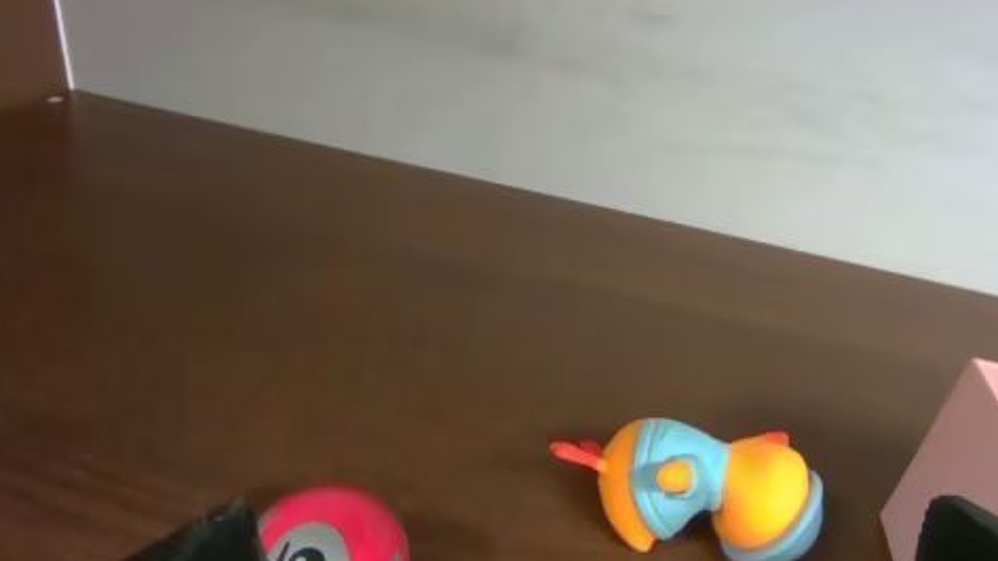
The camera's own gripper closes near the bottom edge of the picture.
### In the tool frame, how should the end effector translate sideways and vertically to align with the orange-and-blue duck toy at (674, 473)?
It's 0.031 m right and 0.118 m down.

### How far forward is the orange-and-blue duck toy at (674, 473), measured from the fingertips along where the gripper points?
Looks like 0.150 m.

